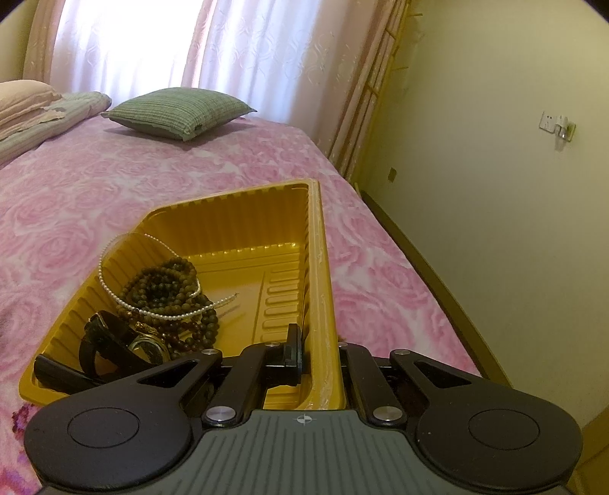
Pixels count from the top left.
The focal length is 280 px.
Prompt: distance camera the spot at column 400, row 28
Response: 4.4 feet

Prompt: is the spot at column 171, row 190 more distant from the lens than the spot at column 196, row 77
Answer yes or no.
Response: No

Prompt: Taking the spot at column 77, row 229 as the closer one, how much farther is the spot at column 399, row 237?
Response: 4.8 feet

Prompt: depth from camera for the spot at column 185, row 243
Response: 1.0 feet

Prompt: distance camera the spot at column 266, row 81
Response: 5.0 feet

